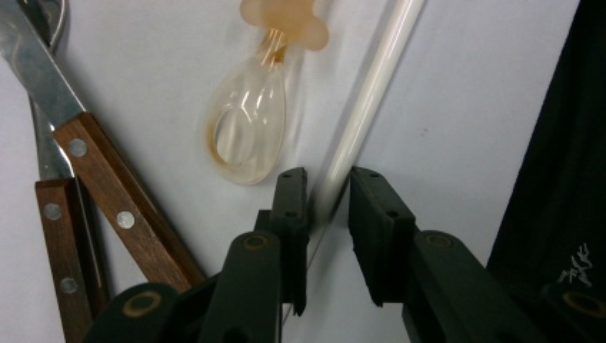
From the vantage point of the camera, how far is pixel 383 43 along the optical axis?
10.1 centimetres

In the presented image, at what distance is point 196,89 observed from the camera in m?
0.106

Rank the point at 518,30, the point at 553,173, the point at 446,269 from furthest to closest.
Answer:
the point at 553,173 > the point at 518,30 > the point at 446,269

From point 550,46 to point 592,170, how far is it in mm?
133

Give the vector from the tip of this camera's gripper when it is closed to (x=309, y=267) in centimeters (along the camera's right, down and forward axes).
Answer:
(-0.7, 2.8, 0.0)

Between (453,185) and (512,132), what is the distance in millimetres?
26

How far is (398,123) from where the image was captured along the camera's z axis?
10.5 centimetres

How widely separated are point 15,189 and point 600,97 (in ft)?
0.923

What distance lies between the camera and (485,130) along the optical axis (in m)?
0.104

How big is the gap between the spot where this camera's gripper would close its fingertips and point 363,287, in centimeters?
3.7

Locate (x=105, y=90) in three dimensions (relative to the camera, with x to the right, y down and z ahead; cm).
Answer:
(-6.9, -2.8, 10.7)

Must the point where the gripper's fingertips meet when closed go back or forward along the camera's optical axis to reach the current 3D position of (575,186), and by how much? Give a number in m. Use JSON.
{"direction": "forward", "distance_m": 0.077}

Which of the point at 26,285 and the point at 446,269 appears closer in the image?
the point at 446,269

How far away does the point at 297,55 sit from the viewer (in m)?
0.103

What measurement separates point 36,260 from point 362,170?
0.127 meters

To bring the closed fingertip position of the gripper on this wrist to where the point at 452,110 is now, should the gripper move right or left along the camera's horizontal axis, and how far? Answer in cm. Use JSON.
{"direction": "right", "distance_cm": 4.1}

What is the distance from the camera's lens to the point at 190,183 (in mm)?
111

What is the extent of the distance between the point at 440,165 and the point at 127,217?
10.7 centimetres

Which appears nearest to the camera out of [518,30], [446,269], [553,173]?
[446,269]

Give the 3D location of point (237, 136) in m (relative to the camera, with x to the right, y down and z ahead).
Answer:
(-0.022, -0.012, 0.107)

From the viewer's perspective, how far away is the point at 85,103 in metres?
0.108

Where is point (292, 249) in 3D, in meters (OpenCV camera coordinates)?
(-0.002, 0.017, 0.069)

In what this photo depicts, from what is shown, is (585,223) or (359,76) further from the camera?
(585,223)

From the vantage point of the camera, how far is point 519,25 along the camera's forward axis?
99 mm

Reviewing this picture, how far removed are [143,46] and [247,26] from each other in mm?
36

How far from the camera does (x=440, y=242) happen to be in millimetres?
68
